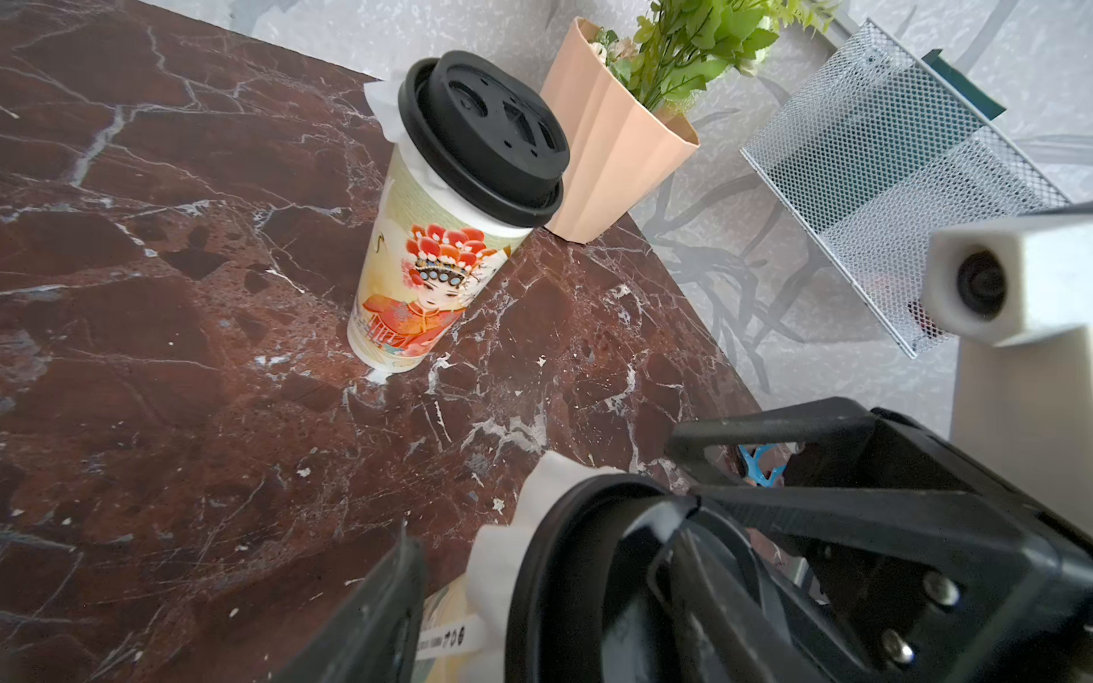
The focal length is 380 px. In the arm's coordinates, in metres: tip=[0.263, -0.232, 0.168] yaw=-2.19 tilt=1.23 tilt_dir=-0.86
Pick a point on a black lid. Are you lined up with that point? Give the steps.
Black lid: pixel (484, 129)
Spot straight below the gripper: (544, 557)
Offset right in the picture ~ -0.039 m
Offset up in the picture ~ 0.146 m
Picture right, in the arm's axes = (cos(yaw), sin(yaw)) = (cos(-2.19), sin(-2.19)) = (-0.580, -0.814)
Picture up, in the arm's axes = (-sin(yaw), cos(yaw)) = (0.814, -0.580)
Move = offset right * picture right + offset up * picture up = -0.039 * (-0.580, -0.814) + 0.146 * (0.814, -0.580) = (0.141, -0.053) m
Goal = tip + move = (0.263, -0.232) + (0.141, -0.053) = (0.404, -0.285) m
Length of the move = sqrt(0.141**2 + (-0.053)**2) = 0.151 m
Lined up (within 0.02 m)? 0.151 >= 0.02, so no
